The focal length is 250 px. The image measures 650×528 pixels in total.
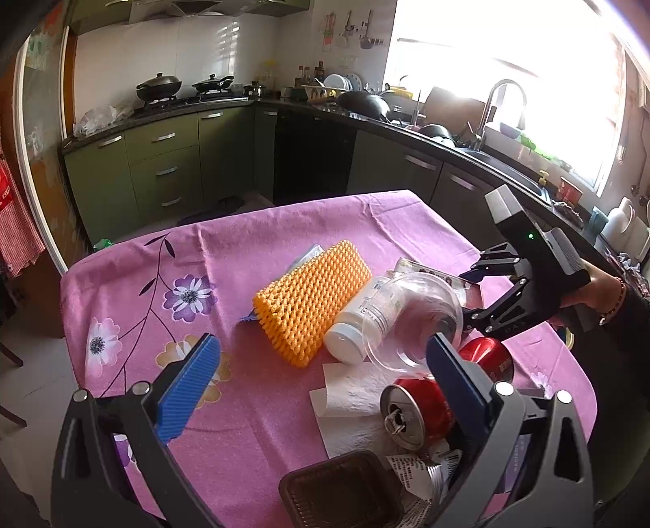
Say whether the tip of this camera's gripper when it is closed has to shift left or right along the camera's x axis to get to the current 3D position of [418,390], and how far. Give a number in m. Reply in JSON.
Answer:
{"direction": "right", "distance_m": 0.062}

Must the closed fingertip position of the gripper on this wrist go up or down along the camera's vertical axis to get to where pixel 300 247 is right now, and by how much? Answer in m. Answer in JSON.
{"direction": "up", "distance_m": 0.061}

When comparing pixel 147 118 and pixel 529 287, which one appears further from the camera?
pixel 147 118

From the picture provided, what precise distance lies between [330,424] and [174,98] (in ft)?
5.977

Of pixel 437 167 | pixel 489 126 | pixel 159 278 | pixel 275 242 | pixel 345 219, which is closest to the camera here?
pixel 159 278

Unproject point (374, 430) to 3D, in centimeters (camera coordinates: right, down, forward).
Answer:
(4.1, 13.0, 16.5)

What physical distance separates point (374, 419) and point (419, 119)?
1.362 m

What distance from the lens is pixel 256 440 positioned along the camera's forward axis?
0.492 ft

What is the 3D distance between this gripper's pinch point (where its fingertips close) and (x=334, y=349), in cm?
8.1

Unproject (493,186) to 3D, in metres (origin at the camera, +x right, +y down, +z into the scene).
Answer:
(0.536, -0.254, 0.618)

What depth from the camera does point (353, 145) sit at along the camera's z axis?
972mm

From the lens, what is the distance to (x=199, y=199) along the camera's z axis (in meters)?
1.487

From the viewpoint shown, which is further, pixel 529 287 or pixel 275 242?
pixel 275 242

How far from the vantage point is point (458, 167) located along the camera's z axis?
68.6 cm

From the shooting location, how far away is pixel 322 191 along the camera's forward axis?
4.049ft

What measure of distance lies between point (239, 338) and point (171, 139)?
1.461m

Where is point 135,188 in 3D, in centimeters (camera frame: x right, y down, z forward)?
(-110.8, -46.8, 112.7)

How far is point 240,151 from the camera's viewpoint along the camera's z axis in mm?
1497

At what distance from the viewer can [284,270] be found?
0.951ft

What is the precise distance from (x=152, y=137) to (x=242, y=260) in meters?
1.357

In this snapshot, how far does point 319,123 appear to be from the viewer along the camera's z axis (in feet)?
3.440

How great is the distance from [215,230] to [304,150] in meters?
1.069

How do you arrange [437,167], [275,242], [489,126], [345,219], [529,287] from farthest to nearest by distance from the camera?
1. [489,126]
2. [437,167]
3. [345,219]
4. [275,242]
5. [529,287]

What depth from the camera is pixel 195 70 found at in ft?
4.073

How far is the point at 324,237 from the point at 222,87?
65.53 inches

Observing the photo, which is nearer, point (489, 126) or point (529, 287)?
point (529, 287)

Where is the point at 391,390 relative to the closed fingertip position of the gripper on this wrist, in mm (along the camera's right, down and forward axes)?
(49, 52, 25)
